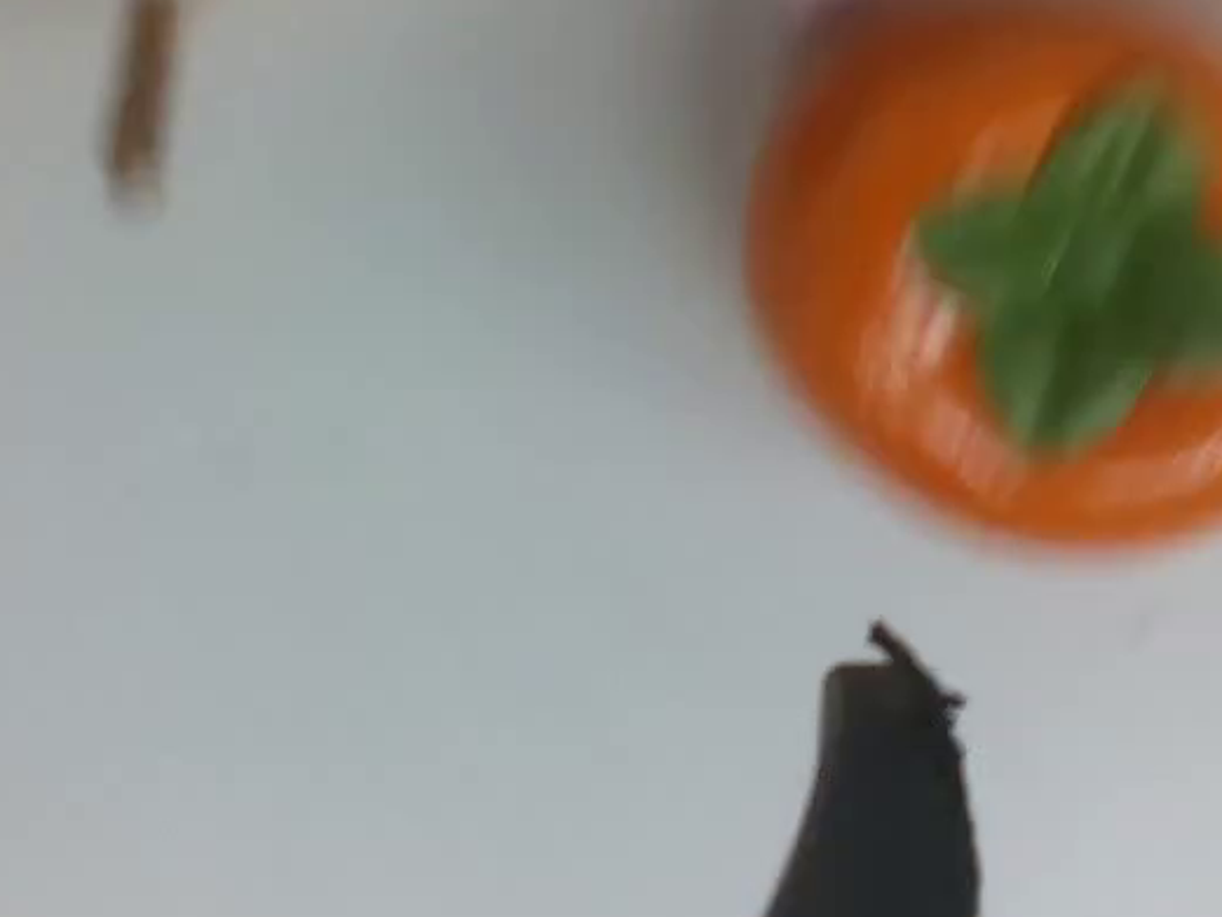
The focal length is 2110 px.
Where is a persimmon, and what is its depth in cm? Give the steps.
Position in the image: (1063, 261)
Edges: (952, 511), (1169, 21)
Size in pixels = √((1169 - 952)² + (511 - 21)²) = 536 px
Actual size ≈ 6.8 cm
Distance = focal length × actual size / size in pixels = 2110 × 6.8 / 536 = 26.8 cm
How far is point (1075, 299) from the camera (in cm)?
26.1
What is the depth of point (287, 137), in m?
0.327
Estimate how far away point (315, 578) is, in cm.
32.4
